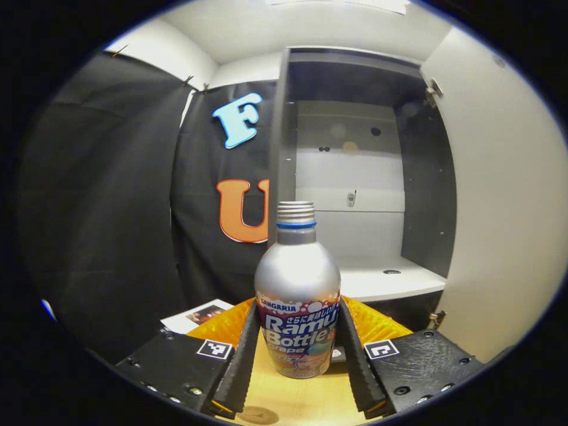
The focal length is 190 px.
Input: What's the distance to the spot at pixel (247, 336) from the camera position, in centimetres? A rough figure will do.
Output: About 9 centimetres.
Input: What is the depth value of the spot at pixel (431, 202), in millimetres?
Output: Around 347 millimetres.
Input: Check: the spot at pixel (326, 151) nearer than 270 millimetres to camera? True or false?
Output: False
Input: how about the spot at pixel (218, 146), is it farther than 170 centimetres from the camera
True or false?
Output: False
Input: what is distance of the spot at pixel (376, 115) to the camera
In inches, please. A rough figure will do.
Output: Its depth is about 21 inches.
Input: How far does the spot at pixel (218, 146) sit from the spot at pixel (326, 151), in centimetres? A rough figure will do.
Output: 53 centimetres
